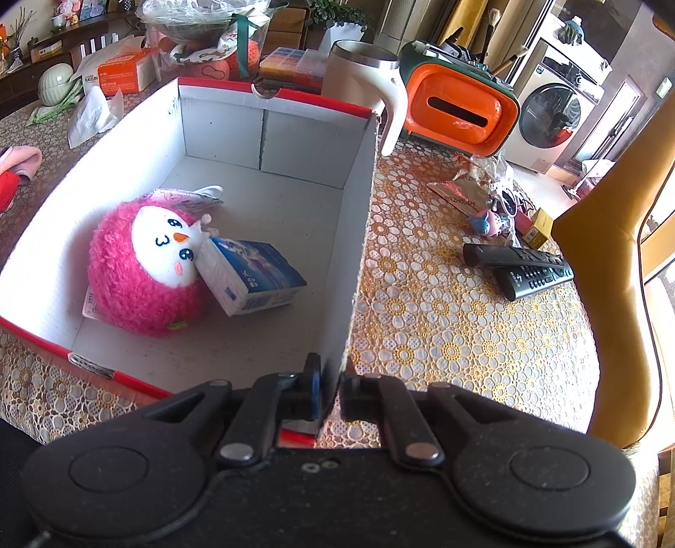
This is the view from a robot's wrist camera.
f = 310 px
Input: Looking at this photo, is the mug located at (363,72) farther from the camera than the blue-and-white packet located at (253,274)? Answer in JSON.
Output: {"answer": true}
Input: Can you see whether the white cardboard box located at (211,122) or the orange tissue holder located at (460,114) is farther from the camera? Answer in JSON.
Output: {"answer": "orange tissue holder"}
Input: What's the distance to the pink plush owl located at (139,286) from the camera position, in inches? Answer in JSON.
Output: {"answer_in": 6.8}
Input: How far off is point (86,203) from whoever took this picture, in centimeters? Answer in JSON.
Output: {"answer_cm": 17.9}
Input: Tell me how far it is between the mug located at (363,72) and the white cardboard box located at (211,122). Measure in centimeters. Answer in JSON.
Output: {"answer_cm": 18.2}
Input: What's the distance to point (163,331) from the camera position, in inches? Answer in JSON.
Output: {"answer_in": 7.6}
